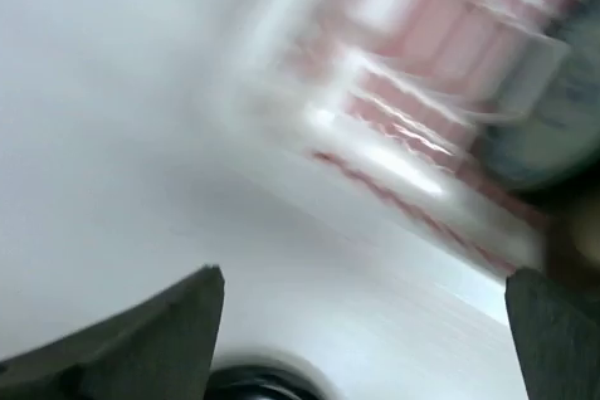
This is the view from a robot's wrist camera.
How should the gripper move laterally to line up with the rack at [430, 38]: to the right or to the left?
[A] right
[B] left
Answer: A
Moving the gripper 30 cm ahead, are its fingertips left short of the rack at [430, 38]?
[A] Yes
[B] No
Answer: B
